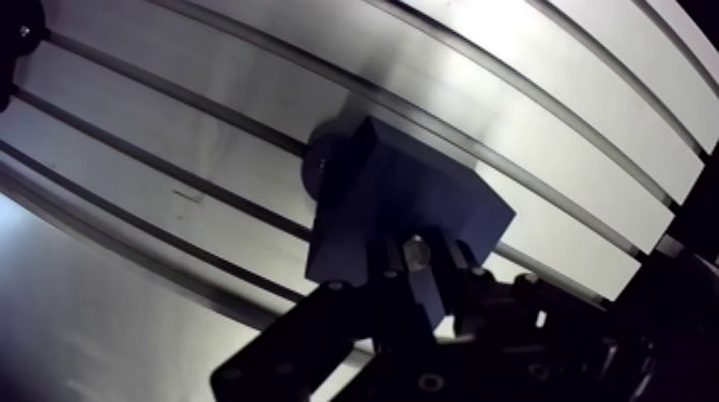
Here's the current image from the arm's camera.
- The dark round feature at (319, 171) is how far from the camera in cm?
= 23.6
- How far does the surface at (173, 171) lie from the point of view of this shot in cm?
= 25.5
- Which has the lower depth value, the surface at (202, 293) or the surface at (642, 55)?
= surface at (642, 55)
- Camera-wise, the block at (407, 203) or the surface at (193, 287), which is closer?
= block at (407, 203)
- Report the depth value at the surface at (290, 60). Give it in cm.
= 22.7
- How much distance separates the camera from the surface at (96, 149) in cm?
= 24.4
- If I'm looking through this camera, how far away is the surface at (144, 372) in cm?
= 31.2
